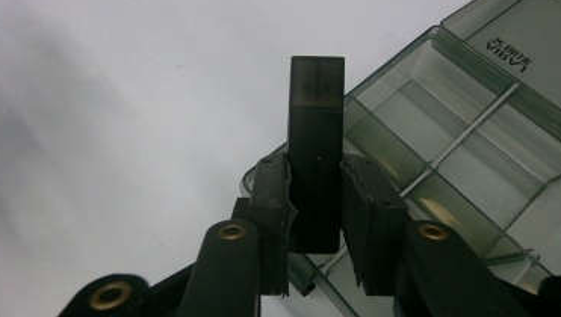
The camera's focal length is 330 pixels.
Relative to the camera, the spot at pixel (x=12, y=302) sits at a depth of 16 centimeters.
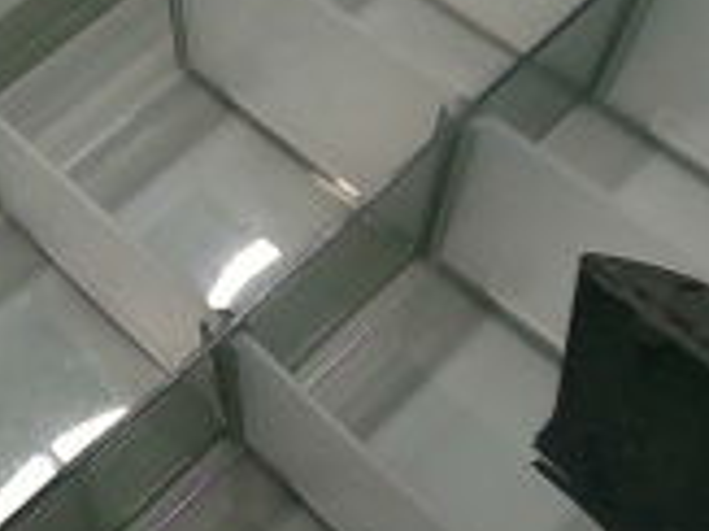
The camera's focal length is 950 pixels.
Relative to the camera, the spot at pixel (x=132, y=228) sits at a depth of 18 centimeters.
